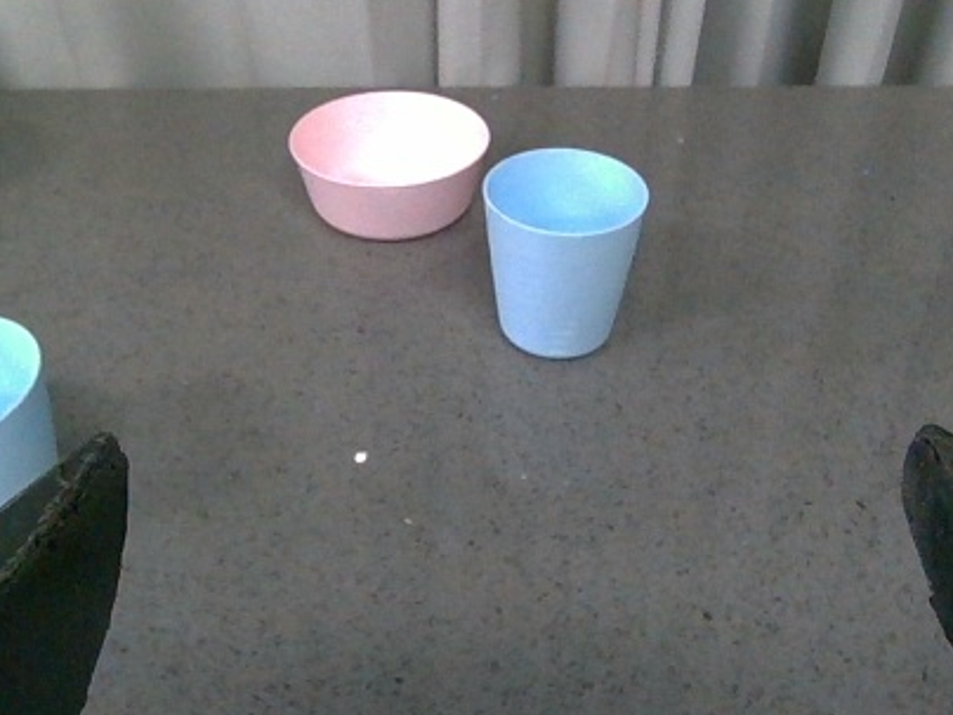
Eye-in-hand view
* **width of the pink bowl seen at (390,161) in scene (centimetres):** 11
